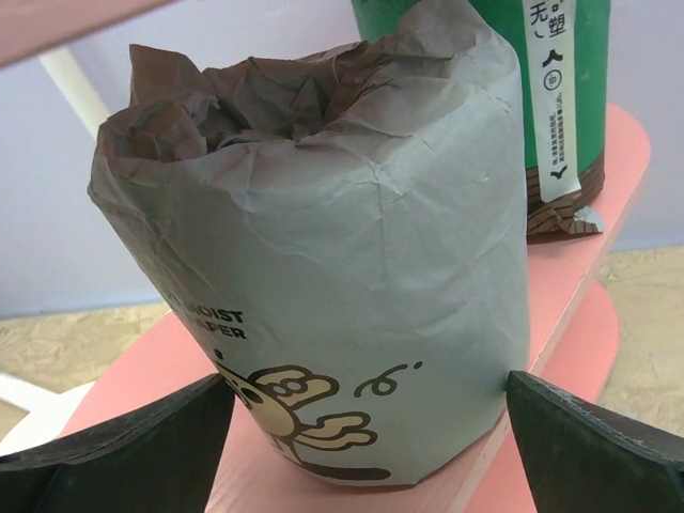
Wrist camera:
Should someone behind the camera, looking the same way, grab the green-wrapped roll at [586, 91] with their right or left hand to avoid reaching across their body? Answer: right
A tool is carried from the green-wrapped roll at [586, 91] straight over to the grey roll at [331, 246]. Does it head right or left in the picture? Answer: left
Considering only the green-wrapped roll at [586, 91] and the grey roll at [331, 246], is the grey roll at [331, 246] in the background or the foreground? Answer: the foreground
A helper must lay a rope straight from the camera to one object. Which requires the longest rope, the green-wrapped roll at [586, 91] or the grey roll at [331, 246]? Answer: the green-wrapped roll
